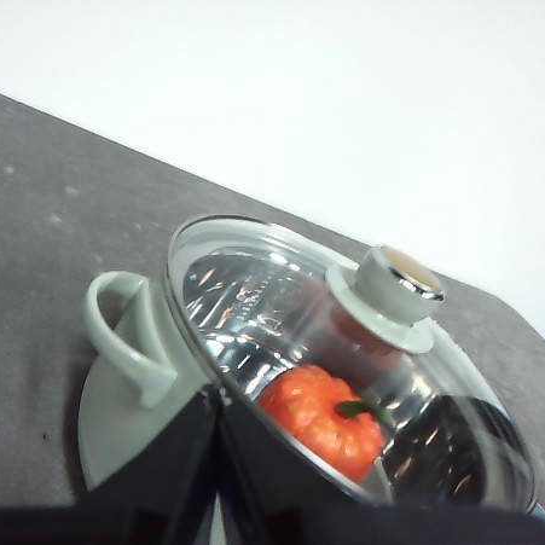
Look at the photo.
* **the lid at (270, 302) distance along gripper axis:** 0.26 m
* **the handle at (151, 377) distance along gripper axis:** 0.10 m
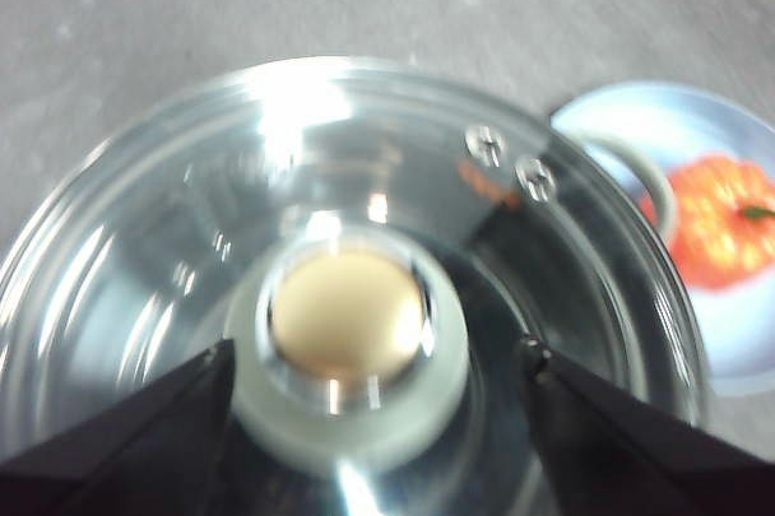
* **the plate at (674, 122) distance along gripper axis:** 0.28 m
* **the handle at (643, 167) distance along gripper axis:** 0.13 m
